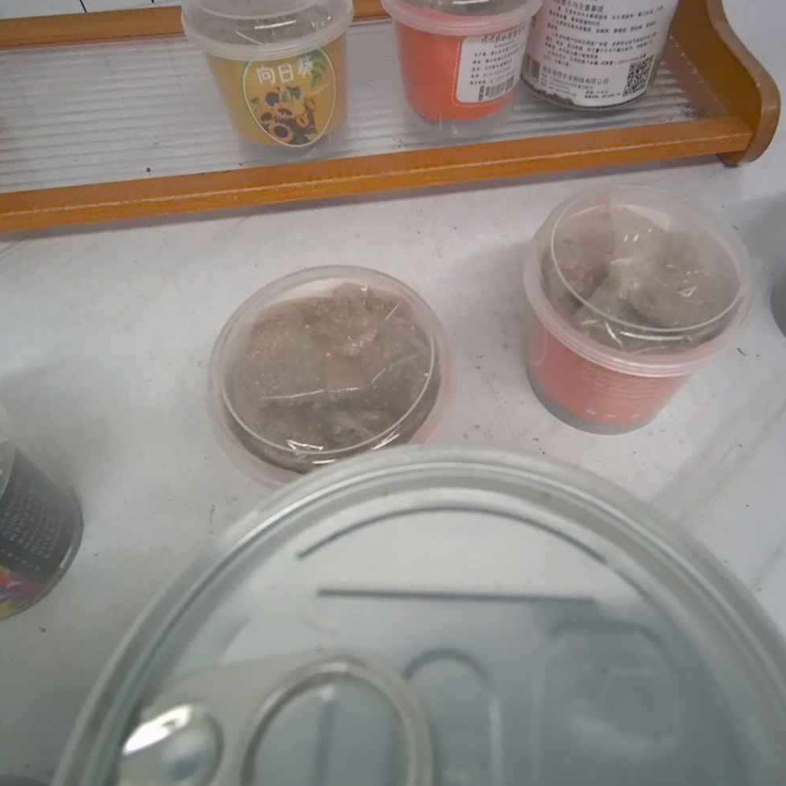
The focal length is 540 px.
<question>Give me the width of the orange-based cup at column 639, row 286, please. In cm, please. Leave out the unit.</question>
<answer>6.6</answer>
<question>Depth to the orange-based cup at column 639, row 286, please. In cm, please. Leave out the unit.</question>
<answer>17.7</answer>
